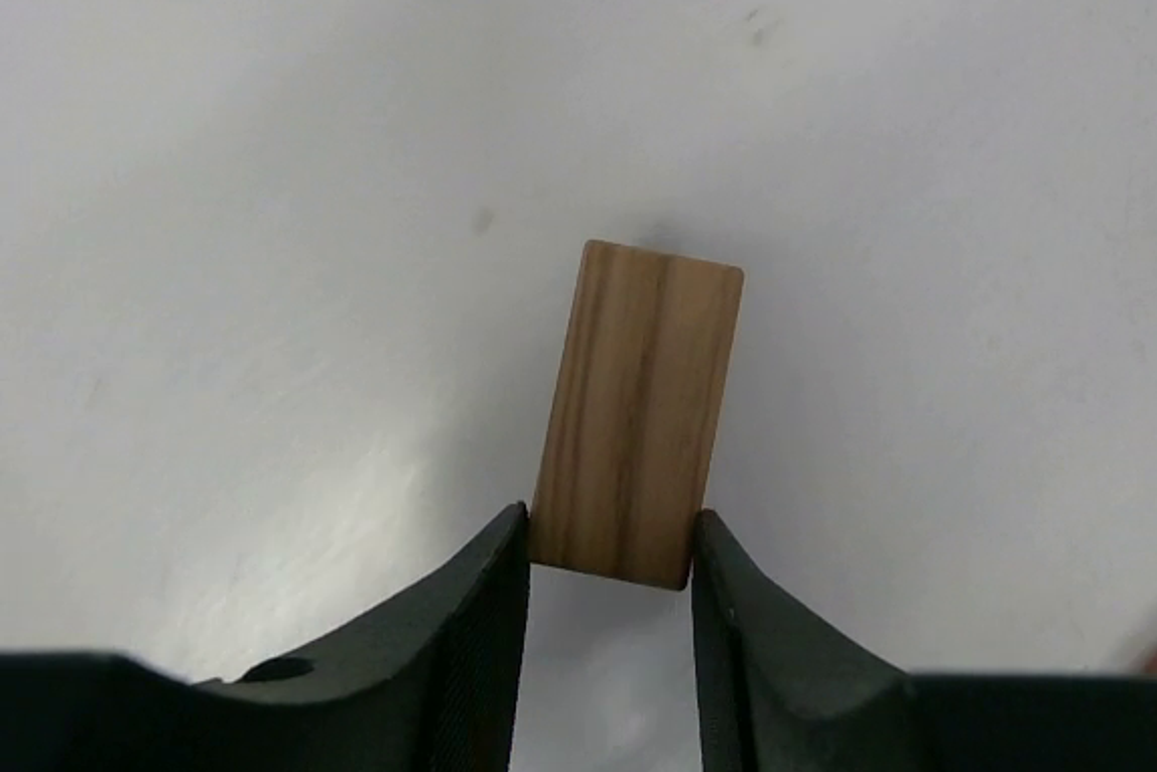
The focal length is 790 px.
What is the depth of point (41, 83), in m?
0.171
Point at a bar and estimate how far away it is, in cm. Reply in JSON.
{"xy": [635, 416], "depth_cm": 12.7}
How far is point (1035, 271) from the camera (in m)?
0.205
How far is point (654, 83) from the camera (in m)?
0.190
